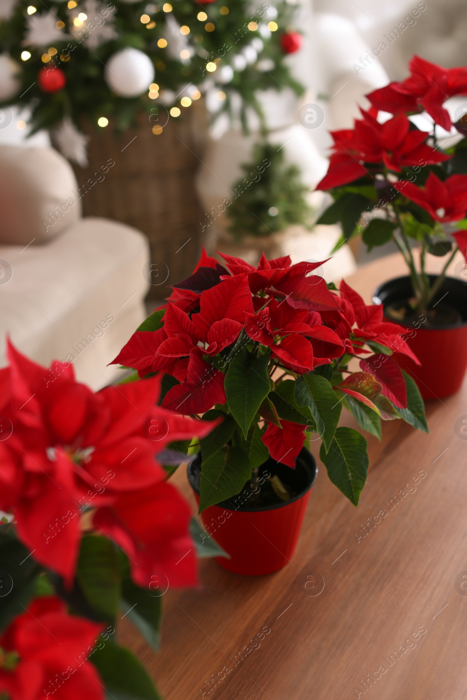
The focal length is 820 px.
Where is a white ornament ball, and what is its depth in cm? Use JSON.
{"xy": [129, 73], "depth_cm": 179.2}
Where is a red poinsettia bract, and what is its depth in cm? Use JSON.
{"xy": [376, 148], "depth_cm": 90.6}
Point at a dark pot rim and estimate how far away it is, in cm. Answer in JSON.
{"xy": [228, 506], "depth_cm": 74.5}
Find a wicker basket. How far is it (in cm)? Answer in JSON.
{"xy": [152, 188], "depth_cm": 221.6}
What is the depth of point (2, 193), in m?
1.671
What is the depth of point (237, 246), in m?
2.429
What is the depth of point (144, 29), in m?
1.910
